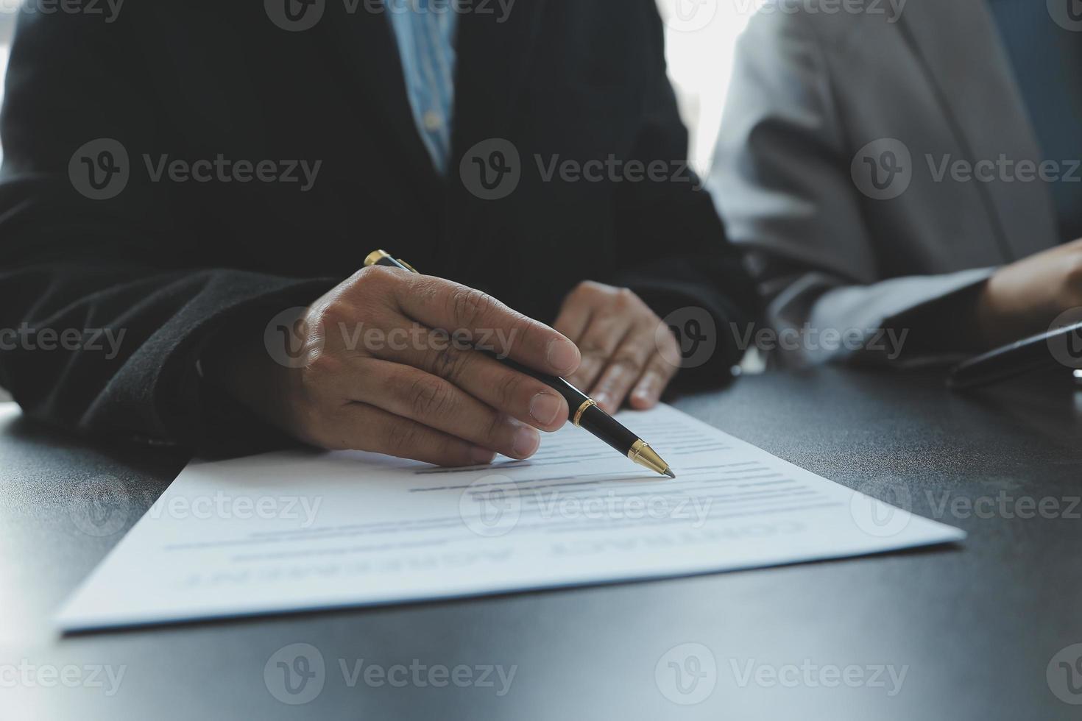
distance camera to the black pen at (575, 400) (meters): 0.319
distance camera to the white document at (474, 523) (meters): 0.262
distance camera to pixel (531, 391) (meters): 0.313
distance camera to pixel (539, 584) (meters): 0.231
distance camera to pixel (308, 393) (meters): 0.327
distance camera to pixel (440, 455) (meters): 0.320
